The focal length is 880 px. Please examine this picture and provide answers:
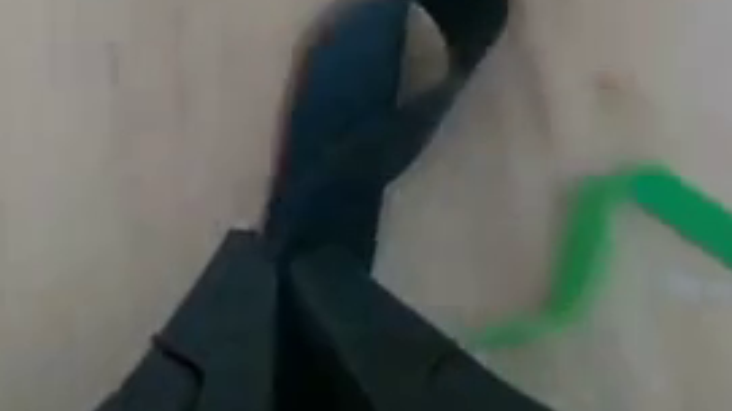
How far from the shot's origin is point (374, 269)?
0.120 metres

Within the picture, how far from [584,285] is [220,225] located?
5.1 centimetres

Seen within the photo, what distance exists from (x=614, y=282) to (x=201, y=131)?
61mm

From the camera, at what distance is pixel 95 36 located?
115 millimetres

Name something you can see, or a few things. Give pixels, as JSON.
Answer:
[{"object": "black rubber band", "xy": [382, 87]}]

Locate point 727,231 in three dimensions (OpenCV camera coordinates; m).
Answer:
(0.051, 0.003, 0.138)

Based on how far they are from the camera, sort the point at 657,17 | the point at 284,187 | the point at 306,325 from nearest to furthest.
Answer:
the point at 306,325, the point at 284,187, the point at 657,17

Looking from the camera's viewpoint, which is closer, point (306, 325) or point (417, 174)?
point (306, 325)

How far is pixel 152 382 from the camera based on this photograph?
6.8cm

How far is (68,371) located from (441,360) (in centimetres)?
5.1

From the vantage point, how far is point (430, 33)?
0.431 feet

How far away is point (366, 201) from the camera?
0.120 meters

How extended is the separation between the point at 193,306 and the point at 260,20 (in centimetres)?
5.5

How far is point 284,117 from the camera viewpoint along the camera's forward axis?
121 mm

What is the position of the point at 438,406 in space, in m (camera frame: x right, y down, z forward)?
(0.005, 0.015, 0.069)

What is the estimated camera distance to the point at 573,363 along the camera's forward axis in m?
0.125

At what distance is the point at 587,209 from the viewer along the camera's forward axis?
131mm

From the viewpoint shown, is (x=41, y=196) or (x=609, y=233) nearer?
(x=41, y=196)
